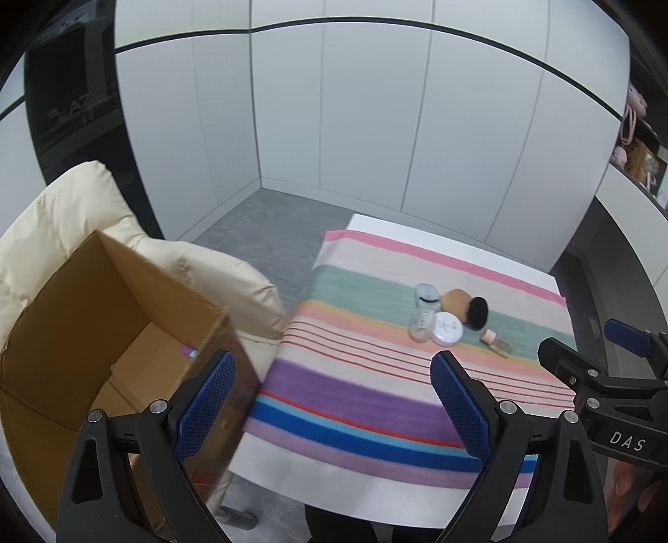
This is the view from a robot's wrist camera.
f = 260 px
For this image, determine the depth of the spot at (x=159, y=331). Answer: 15.1 inches
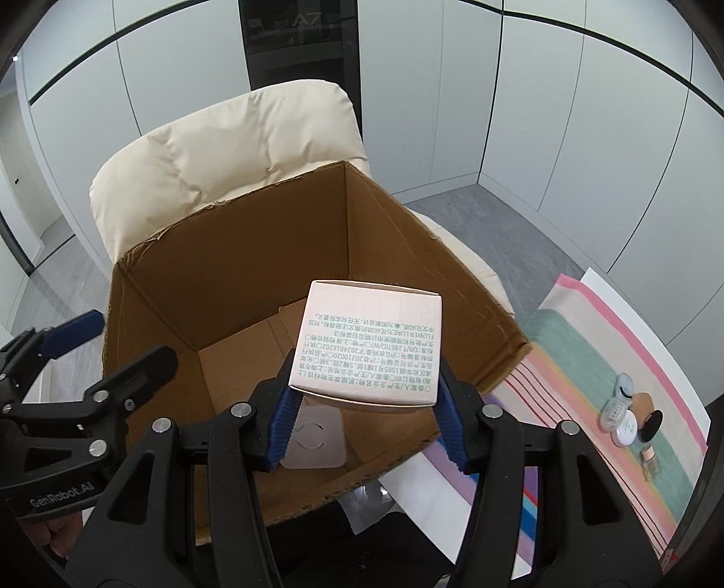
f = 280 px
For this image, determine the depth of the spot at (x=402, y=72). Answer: 32.2 inches
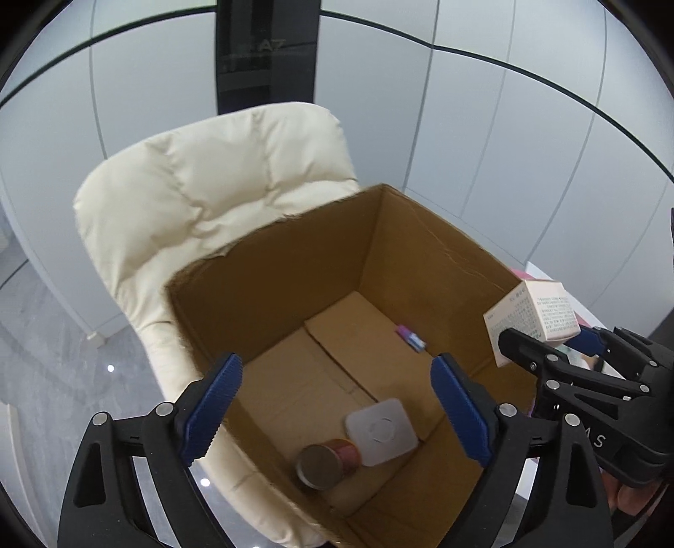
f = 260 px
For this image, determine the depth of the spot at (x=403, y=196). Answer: 12.3 inches
